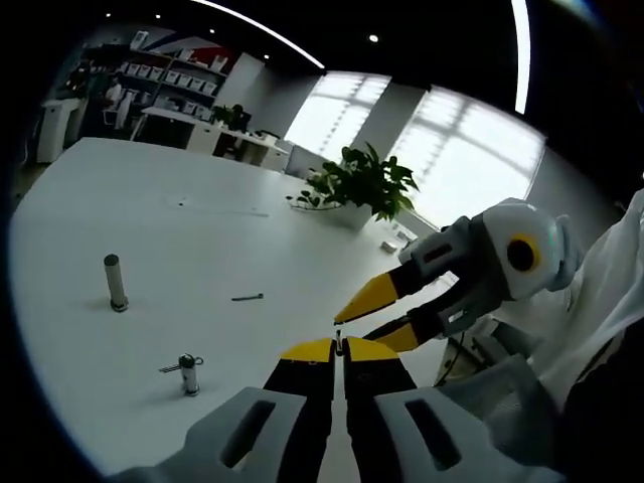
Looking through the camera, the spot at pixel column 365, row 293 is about 13.8 cm away.
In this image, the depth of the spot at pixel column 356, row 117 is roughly 296.2 cm.
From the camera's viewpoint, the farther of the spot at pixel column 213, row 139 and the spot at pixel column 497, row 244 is the spot at pixel column 213, row 139.
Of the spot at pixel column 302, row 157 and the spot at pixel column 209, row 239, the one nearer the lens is the spot at pixel column 209, row 239.
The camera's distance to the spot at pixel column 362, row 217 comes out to 87.6 cm.
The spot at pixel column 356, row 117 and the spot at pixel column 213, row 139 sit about 217.6 cm from each other.
